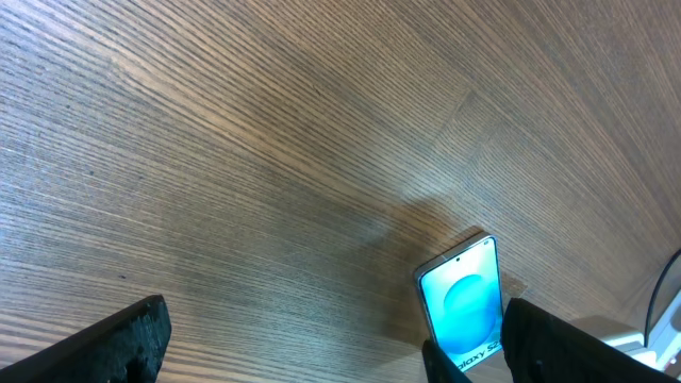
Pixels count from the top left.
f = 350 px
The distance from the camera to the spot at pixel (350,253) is 22.6 centimeters.
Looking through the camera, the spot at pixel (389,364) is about 28.5 centimeters away.
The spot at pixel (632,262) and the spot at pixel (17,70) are 53.2 centimeters apart.
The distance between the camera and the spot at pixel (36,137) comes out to 14.1 centimeters.
